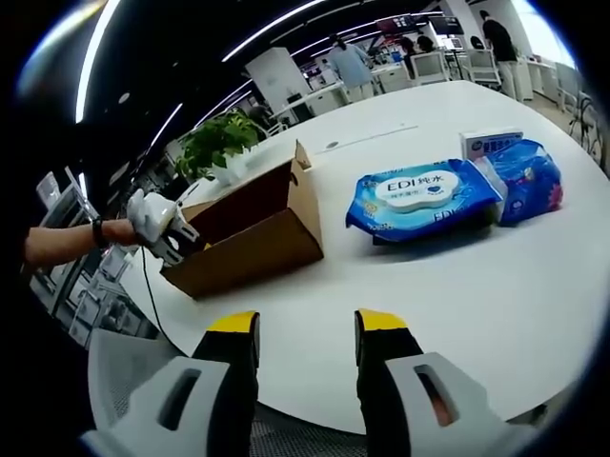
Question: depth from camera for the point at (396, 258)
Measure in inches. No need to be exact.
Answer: about 8 inches

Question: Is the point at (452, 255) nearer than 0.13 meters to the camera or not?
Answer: no

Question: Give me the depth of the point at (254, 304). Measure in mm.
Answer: about 260 millimeters

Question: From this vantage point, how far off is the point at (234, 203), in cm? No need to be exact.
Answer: about 40 centimeters

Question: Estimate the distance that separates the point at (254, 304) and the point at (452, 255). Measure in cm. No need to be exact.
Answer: about 26 centimeters

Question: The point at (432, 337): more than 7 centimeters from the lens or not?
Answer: yes

